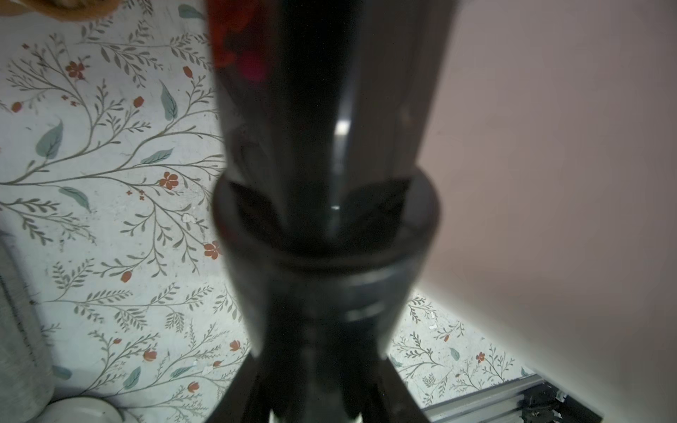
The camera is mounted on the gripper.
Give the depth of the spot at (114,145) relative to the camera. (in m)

0.207 metres or so.

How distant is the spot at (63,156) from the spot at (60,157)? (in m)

I'd say 0.003 metres.

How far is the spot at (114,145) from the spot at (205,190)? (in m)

Roughly 0.080 metres in a straight line.

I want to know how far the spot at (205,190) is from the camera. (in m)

I'd estimate 0.231 metres.

